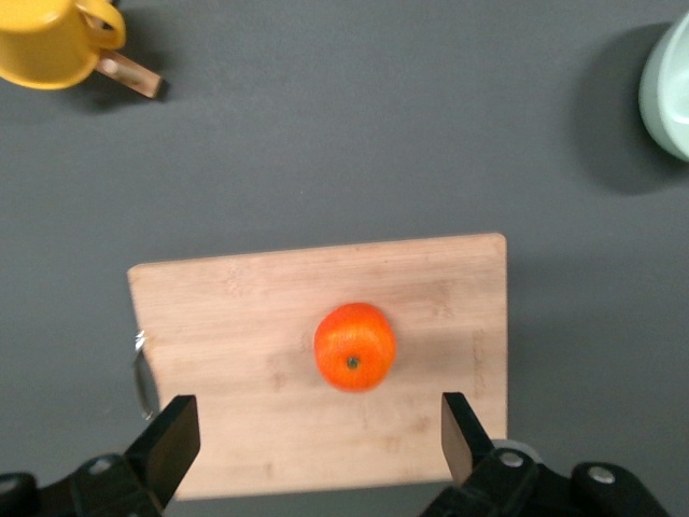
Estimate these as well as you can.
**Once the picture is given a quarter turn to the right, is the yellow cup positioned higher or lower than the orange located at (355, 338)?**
Higher.

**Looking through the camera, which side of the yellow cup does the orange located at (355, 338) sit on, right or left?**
Right.

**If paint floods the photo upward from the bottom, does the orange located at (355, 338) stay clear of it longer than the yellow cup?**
No.

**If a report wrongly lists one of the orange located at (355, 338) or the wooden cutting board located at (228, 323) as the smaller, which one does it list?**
The wooden cutting board.

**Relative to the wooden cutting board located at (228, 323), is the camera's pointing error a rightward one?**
Yes.

